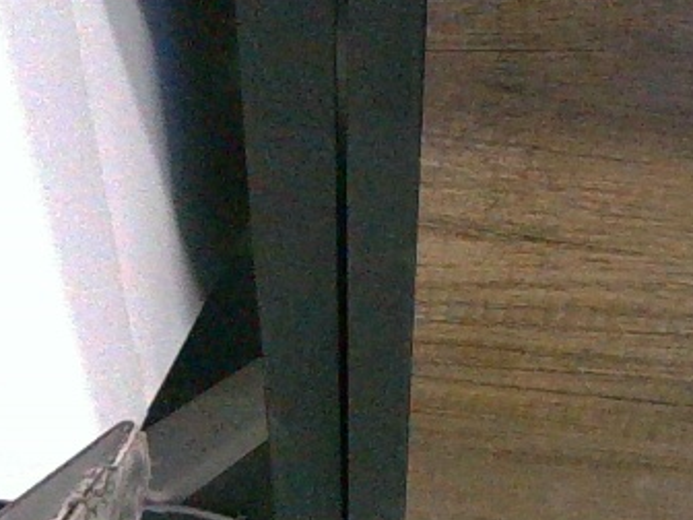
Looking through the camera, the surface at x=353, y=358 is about 38.8 cm away.
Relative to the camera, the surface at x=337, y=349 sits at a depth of 38.7 cm.
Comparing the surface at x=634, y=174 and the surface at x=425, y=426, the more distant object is the surface at x=425, y=426.
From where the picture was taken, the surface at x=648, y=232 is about 33.6 cm away.
